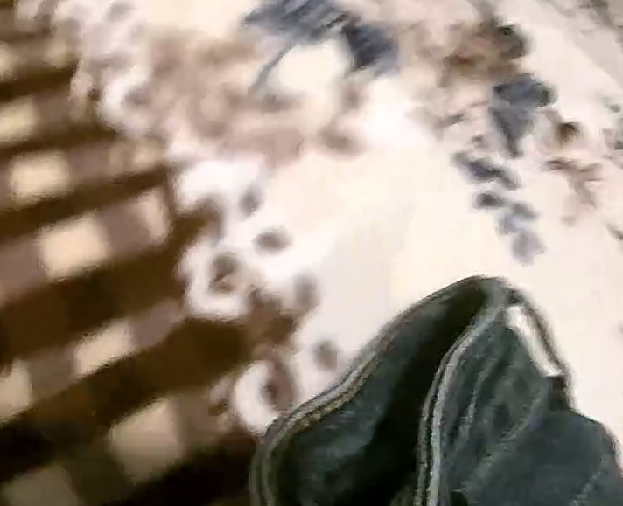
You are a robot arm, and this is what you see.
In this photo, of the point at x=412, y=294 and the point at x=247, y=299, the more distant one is the point at x=412, y=294.
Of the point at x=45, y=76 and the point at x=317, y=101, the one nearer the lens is the point at x=45, y=76.
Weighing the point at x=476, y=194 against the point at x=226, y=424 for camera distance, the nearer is the point at x=226, y=424.
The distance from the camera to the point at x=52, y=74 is 18.0 cm.
